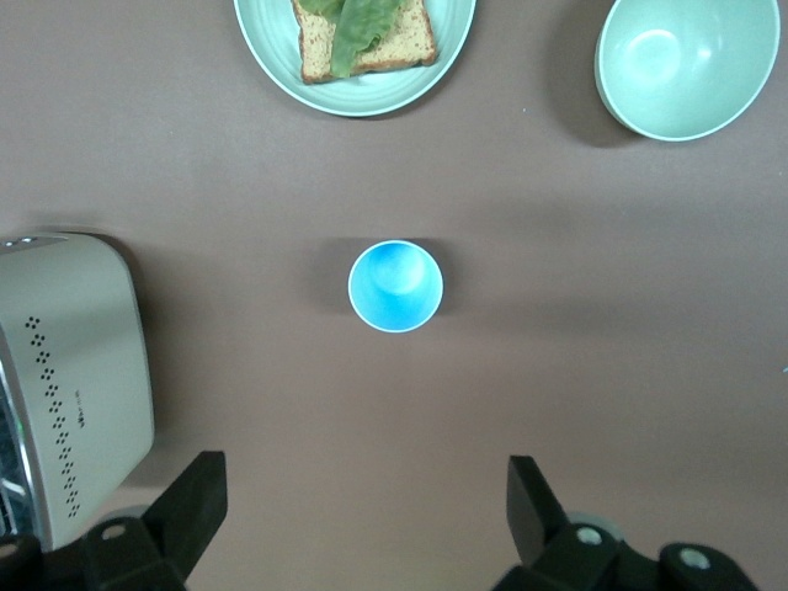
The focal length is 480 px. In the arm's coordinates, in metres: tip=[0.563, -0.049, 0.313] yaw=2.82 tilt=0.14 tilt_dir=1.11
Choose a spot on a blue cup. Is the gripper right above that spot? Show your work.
Blue cup: pixel (395, 283)
Where the gripper would land: (393, 291)
Error right in the picture ≈ 0.002 m
Error up in the picture ≈ 0.008 m
Picture right, in the arm's axes = (cos(yaw), sin(yaw)) = (cos(2.82), sin(2.82)) = (-0.949, 0.316)
Picture up, in the arm's axes = (-sin(yaw), cos(yaw)) = (-0.316, -0.949)
Move = error right · picture right + error up · picture up = 0.002 · (-0.949, 0.316) + 0.008 · (-0.316, -0.949) = (-0.004, -0.007) m
New position = tip + move = (0.563, -0.049) + (-0.004, -0.007) = (0.559, -0.056) m
Length of the move = √((-0.004)² + (-0.007)²) = 0.008 m
Lined up (within 0.02 m)? 0.008 < 0.02, so yes
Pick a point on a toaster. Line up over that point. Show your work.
Toaster: pixel (75, 381)
Where the gripper would land: (393, 291)
Error right in the picture ≈ -0.248 m
Error up in the picture ≈ -0.044 m
Picture right, in the arm's axes = (cos(yaw), sin(yaw)) = (cos(2.82), sin(2.82)) = (-0.949, 0.316)
Picture up, in the arm's axes = (-sin(yaw), cos(yaw)) = (-0.316, -0.949)
Move = error right · picture right + error up · picture up = -0.248 · (-0.949, 0.316) + (-0.044) · (-0.316, -0.949) = (0.249, -0.037) m
New position = tip + move = (0.563, -0.049) + (0.249, -0.037) = (0.812, -0.086) m
Length of the move = √(0.249² + (-0.037)²) = 0.252 m
Lined up already (within 0.02 m)? 0.252 ≥ 0.02, so no
